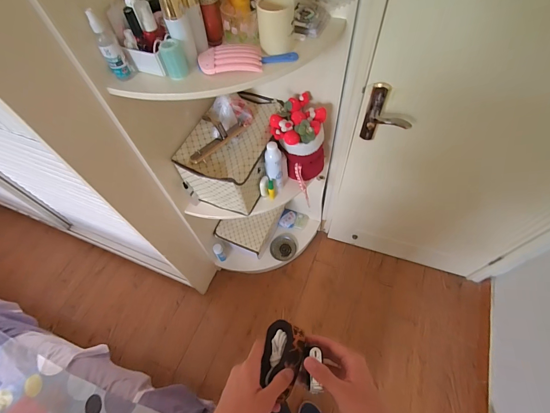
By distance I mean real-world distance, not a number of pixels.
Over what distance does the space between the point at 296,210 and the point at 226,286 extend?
599 millimetres

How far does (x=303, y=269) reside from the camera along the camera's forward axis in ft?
5.466

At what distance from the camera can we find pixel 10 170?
133.2cm

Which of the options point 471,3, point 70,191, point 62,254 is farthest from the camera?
point 62,254

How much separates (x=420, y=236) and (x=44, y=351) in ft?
5.768

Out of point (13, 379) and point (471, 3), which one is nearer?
point (471, 3)

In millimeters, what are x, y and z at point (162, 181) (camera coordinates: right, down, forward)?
(-406, -90, 1037)

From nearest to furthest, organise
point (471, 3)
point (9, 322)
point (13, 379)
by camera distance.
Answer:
point (471, 3), point (13, 379), point (9, 322)

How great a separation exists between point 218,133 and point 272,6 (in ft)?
1.465

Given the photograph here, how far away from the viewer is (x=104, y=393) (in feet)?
3.311

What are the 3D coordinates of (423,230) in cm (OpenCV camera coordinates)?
(79.2, 13.0, 151.2)

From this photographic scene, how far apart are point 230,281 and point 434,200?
116.4 cm

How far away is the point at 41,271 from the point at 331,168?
6.006 feet

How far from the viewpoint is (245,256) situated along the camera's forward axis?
1572 millimetres

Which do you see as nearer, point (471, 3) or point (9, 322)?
point (471, 3)

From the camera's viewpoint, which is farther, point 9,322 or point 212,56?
point 9,322

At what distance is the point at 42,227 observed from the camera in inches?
72.54

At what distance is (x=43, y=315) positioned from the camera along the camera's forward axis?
1.607 meters

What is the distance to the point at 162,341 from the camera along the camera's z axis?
4.916 ft

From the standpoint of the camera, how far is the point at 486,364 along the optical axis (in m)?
1.380

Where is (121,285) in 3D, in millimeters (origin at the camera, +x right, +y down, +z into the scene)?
(-899, 460, 1684)

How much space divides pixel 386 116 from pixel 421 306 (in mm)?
1148

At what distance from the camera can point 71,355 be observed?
110.8 cm
